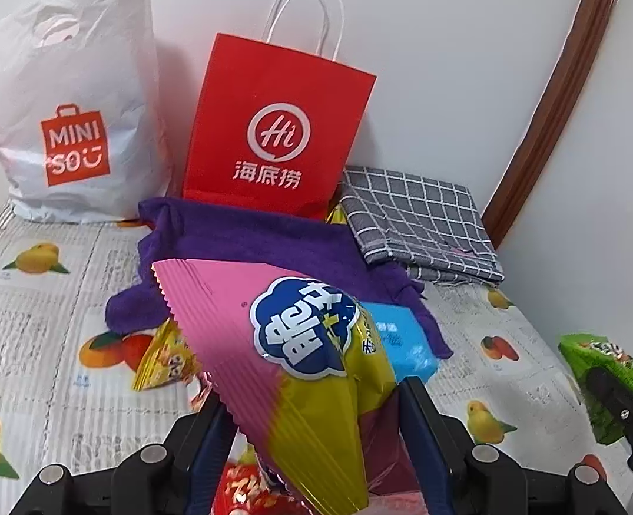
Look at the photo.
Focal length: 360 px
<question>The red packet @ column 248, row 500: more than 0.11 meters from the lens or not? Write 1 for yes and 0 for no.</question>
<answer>1</answer>
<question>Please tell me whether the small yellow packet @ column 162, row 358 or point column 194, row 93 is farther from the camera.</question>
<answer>point column 194, row 93</answer>
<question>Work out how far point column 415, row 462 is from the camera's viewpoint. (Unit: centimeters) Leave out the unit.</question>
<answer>8.5</answer>
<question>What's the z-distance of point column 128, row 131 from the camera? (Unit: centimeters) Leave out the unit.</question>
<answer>37.3</answer>
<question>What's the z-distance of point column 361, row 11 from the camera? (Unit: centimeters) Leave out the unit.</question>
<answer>48.1</answer>
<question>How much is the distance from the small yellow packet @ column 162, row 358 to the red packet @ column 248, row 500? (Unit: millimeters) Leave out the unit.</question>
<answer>125</answer>
